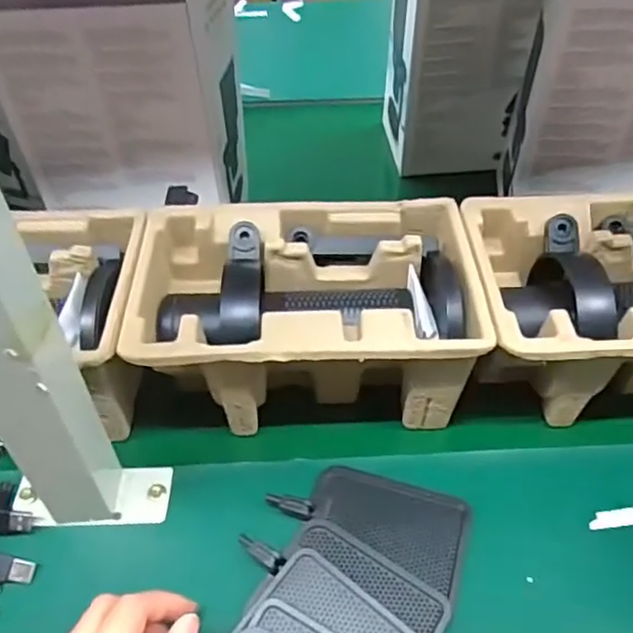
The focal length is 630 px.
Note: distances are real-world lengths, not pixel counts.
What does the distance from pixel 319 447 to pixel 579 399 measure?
7.58 inches

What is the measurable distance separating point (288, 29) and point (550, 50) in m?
0.59

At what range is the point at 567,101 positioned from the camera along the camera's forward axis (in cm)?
49.3

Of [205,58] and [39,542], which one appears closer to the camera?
[39,542]

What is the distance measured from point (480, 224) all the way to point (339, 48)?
65.1cm

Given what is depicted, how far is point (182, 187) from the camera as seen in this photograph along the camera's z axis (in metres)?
0.51

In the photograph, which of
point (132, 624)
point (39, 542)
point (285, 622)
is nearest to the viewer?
point (132, 624)

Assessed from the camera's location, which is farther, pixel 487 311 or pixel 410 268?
pixel 410 268

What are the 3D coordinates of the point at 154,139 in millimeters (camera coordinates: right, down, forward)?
(-124, -136, 481)

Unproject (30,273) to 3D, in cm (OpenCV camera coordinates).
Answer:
(-13.2, -2.0, 28.9)

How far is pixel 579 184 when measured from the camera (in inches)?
21.10

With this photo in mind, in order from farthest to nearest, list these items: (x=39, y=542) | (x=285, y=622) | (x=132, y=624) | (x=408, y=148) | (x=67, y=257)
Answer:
(x=408, y=148), (x=67, y=257), (x=39, y=542), (x=285, y=622), (x=132, y=624)

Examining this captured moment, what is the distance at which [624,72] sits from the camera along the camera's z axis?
0.47m

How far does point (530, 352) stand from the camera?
14.75 inches

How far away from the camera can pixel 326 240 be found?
46.2 centimetres

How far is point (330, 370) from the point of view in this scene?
44.7 centimetres

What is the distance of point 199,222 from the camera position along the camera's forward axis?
44.8cm

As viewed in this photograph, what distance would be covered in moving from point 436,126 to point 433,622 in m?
0.47

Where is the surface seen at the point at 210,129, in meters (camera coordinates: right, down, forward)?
(-0.082, -0.144, 0.484)

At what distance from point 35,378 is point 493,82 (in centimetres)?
50.6

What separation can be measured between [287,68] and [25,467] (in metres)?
0.81

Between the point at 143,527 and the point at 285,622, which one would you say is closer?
the point at 285,622

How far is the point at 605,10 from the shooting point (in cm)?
44.7
